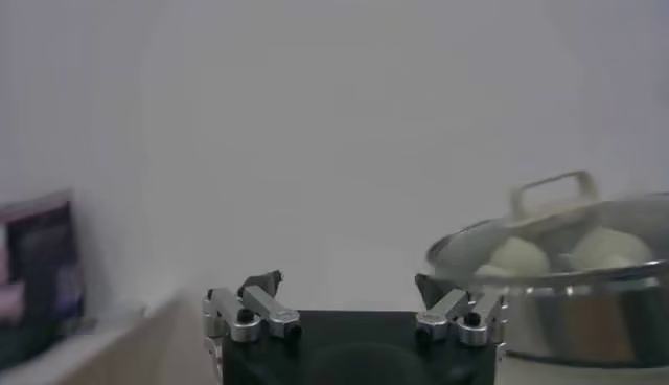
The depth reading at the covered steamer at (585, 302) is 10.3in.
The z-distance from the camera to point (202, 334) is 29.2in.
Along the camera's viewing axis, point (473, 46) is 28.4in out.
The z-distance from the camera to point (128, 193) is 29.4in.
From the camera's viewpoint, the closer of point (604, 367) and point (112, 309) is point (604, 367).
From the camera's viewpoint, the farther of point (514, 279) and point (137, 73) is point (137, 73).
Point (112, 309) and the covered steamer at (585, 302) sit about 26.5in from each other.
